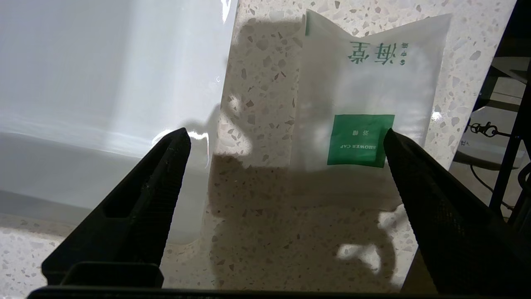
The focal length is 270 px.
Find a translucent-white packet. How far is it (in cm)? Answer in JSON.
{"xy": [369, 75], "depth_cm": 11.5}
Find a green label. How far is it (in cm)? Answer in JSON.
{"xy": [360, 129], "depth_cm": 13.0}
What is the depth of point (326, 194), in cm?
14.8
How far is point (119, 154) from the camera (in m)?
0.25
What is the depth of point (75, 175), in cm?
21.3
